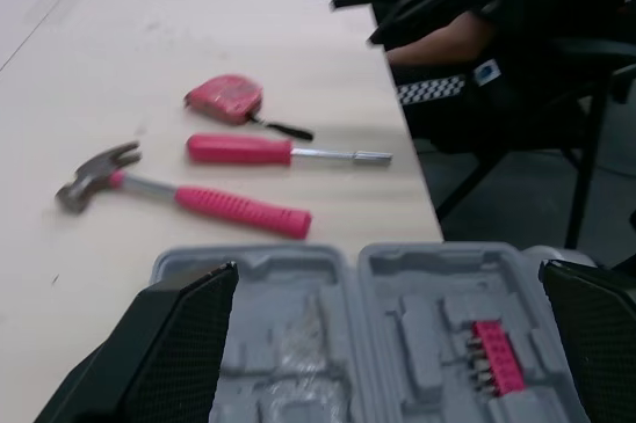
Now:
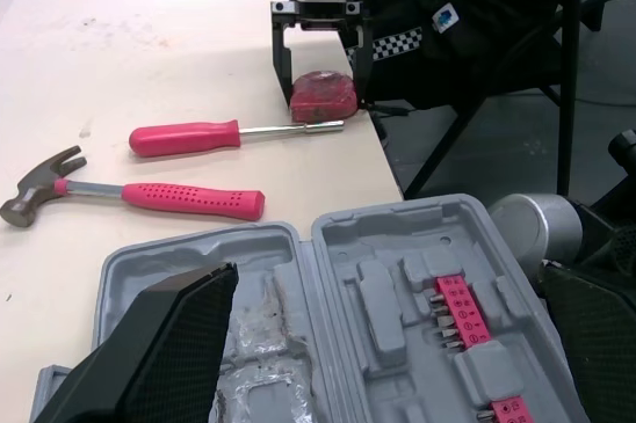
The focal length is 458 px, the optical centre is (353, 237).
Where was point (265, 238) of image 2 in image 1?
[311, 258]
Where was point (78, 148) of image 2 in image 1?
[137, 144]
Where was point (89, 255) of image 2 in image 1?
[137, 250]
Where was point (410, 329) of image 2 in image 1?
[446, 368]
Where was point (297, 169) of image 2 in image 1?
[344, 196]
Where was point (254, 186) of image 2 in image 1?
[304, 205]
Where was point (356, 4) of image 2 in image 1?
moved
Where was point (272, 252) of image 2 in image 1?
[316, 272]
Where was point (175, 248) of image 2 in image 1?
[225, 256]
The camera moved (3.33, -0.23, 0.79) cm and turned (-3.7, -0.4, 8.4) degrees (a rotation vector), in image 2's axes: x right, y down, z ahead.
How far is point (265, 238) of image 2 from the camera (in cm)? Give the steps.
In image 1: (311, 258)
Lens distortion: small
Corrected for the turn = (311, 258) rotated by (3.7, 0.4, -8.4) degrees = (316, 234)
Shift in x = 316 - 265 = 51 px
Pixels from centre = 316 - 353 = -37 px
Depth = (focal length × move right - pixels from centre × move ahead) / shift = (458 × 3.33 - (-37) × 0.79) / 51 = (1525.14 - (-29.23)) / 51 = 1554.37 / 51 = 30.5 cm
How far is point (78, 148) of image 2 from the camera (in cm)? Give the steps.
In image 1: (137, 144)
Lens distortion: small
Corrected for the turn = (137, 144) rotated by (3.7, 0.4, -8.4) degrees = (125, 146)
Shift in x = 125 - 78 = 47 px
Pixels from centre = 125 - 353 = -228 px
Depth = (focal length × move right - pixels from centre × move ahead) / shift = (458 × 3.33 - (-228) × 0.79) / 47 = (1525.14 - (-180.12)) / 47 = 1705.26 / 47 = 36.3 cm
